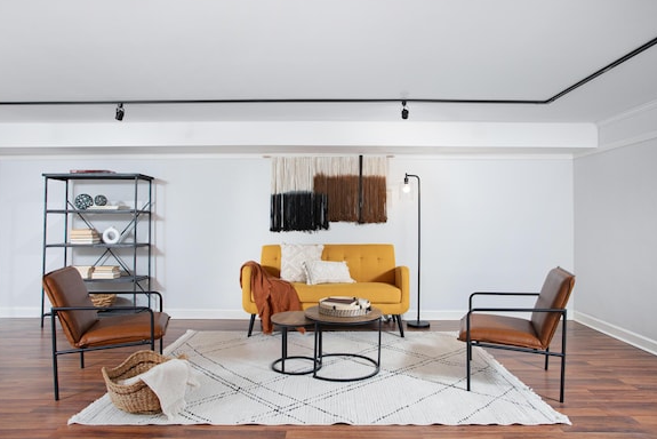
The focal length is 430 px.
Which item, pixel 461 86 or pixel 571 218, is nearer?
pixel 461 86

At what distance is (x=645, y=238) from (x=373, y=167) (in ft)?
9.53

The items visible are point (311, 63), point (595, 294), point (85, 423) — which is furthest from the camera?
point (595, 294)

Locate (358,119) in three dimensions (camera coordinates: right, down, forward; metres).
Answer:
(0.32, -1.08, 4.68)

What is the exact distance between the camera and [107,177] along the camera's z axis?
16.4 ft

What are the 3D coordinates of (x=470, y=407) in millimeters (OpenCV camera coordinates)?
(892, 1183, 2691)

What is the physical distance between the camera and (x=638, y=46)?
2752mm

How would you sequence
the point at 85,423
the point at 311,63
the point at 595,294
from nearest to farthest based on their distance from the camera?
the point at 85,423 → the point at 311,63 → the point at 595,294

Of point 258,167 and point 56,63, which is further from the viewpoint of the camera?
point 258,167

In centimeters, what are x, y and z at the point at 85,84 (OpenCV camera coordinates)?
(-198, -110, 355)

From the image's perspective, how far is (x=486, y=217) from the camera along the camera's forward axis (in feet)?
17.6

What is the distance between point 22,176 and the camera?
545 cm

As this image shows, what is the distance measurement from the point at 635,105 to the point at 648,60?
4.16ft

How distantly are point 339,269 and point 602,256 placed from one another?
290cm

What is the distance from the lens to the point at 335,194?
5.40 metres

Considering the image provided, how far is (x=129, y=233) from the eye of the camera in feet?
17.7

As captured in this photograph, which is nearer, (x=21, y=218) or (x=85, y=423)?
(x=85, y=423)

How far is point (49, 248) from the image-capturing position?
5.42 m

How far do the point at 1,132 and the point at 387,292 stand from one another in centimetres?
460

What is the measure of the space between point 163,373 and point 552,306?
2.58 m

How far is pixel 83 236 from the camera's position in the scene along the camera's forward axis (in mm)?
5032

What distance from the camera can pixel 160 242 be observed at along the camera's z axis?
5405 millimetres

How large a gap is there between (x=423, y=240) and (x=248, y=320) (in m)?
2.37
